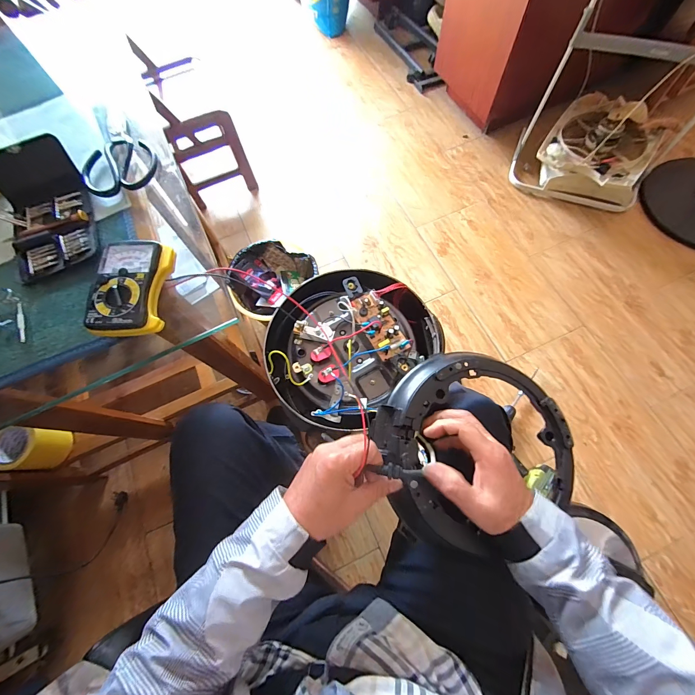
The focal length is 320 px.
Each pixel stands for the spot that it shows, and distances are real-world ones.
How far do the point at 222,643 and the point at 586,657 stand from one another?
32.8 centimetres

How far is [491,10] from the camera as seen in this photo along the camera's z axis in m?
1.05

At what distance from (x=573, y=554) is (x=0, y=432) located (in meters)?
1.08

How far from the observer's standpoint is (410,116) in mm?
1416

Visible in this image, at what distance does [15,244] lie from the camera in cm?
40.1

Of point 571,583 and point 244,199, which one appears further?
point 244,199

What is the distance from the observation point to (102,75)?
994 mm

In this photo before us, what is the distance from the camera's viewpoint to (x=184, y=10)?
122.3 centimetres

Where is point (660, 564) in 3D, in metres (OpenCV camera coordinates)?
(0.827, 0.572, 0.833)

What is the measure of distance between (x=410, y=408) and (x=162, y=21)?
63.34 inches

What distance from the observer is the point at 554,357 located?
1.03 meters

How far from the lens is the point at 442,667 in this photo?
0.35 meters

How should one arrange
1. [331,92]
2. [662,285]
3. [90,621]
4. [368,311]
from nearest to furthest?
1. [368,311]
2. [90,621]
3. [662,285]
4. [331,92]

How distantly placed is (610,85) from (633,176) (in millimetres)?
397

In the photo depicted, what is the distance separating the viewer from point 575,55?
3.543ft

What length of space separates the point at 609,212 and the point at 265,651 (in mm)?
1624

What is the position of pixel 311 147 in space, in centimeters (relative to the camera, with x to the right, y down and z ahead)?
(-16.1, -90.6, 143.1)

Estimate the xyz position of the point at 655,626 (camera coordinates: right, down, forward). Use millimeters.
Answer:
(266, 241, 273)

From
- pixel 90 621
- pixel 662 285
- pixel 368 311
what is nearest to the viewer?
pixel 368 311

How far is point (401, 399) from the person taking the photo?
0.41 m

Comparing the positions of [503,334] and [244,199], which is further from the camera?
[244,199]

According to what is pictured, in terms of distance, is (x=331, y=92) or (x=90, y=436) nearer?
(x=90, y=436)

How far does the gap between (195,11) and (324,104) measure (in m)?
0.59
